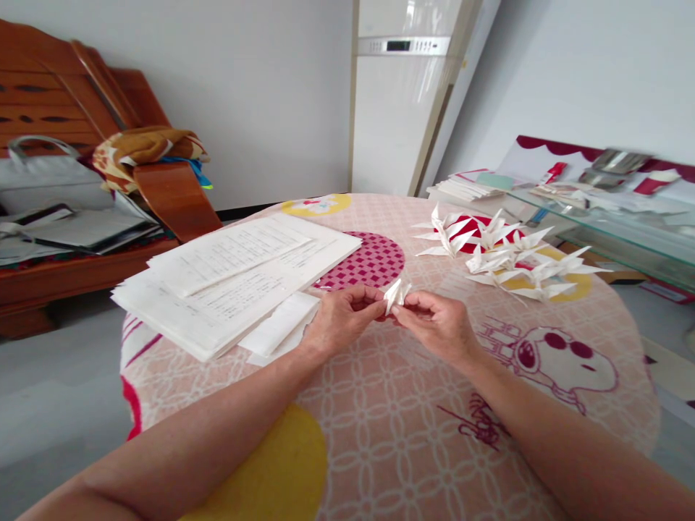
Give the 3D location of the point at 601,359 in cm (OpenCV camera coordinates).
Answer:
(35.8, 18.6, 29.0)

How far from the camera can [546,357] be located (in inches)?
11.62

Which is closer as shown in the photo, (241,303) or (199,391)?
(199,391)

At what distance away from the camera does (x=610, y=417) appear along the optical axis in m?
0.235

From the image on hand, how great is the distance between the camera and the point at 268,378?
0.227 metres

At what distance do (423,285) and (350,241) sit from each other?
0.206 meters

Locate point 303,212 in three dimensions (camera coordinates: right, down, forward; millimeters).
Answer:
(-119, -172, 639)

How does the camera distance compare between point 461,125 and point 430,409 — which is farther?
point 461,125

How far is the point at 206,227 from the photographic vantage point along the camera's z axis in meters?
0.776

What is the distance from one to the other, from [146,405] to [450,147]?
5.548 ft

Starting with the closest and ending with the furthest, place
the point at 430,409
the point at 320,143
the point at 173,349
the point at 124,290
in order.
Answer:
the point at 430,409, the point at 173,349, the point at 124,290, the point at 320,143

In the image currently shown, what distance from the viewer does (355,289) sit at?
0.281m

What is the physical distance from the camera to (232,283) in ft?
1.304

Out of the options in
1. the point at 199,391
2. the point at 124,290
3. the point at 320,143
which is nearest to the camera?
the point at 199,391

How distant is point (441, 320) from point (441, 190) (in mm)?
953

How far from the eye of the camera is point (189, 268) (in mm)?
429

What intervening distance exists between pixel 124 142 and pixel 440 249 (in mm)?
1013

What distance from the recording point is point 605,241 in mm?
941

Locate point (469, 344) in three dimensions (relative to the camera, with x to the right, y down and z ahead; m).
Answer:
(0.130, 0.119, 0.228)

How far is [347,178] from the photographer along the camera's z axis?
4.742 feet

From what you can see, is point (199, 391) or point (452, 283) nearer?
point (199, 391)

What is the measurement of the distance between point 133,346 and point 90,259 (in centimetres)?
66.7

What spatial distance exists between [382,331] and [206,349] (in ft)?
0.784
